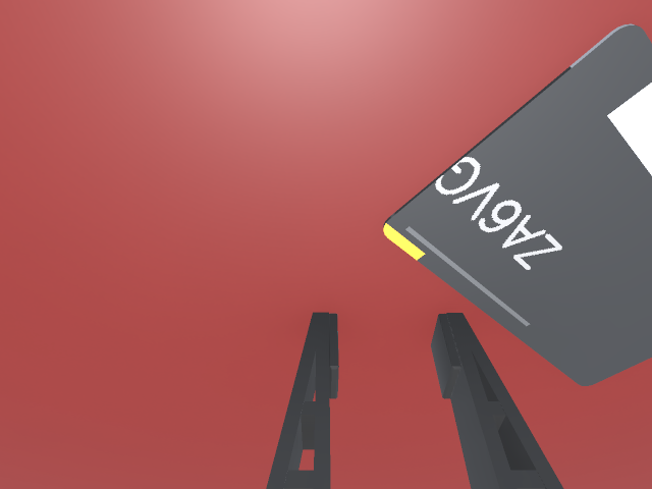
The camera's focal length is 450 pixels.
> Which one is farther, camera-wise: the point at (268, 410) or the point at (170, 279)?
the point at (268, 410)
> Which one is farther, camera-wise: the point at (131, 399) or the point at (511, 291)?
the point at (131, 399)
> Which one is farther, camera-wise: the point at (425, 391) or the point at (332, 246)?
the point at (425, 391)
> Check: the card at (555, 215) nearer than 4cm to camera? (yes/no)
no
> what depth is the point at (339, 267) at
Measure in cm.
10.0cm
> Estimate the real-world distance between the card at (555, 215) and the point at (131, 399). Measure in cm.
12.3cm
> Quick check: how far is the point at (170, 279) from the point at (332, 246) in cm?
3.8cm
